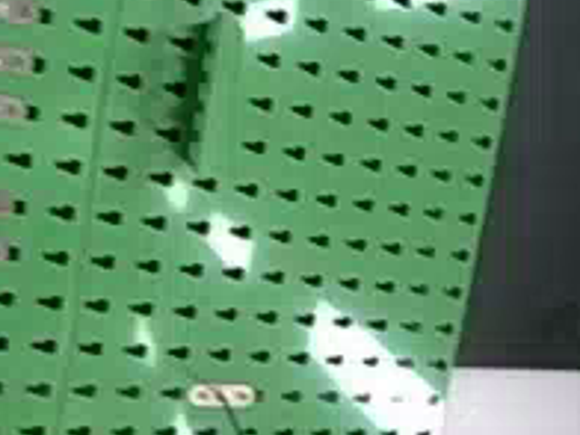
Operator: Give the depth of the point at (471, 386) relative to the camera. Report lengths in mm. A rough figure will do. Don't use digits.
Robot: one thousand millimetres
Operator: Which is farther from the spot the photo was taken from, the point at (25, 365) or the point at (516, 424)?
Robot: the point at (516, 424)
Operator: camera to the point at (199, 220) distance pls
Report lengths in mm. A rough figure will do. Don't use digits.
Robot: seven hundred twenty-one millimetres
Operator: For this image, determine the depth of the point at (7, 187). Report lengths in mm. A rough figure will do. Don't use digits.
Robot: six hundred forty-seven millimetres
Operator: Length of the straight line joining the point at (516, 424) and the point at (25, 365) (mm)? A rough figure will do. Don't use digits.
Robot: seven hundred fifty-six millimetres
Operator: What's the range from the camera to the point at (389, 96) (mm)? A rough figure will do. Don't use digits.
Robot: seven hundred sixty-six millimetres
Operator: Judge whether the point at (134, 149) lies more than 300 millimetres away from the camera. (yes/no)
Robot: yes
